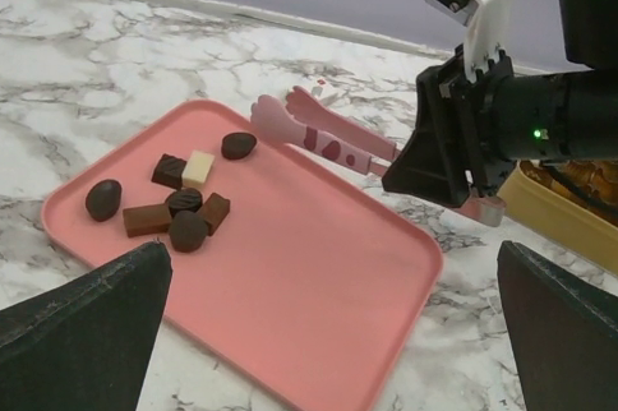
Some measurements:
Given the gripper's current pointing direction, how far ahead of the fingertips is the small white block at [197, 167]? Give it in millimetres. Just the number. 255
What forward advance puts the fingertips level with the pink tweezers? Give it in millimetres. Just the number. 265
Forward gap along the approach axis between gripper tips and the chocolate at [104, 197]? Give it in millimetres. Just the number. 199
Distance the end effector must still advance to draw level with the pink tray at [299, 292]? Give it in millimetres. Just the number. 150
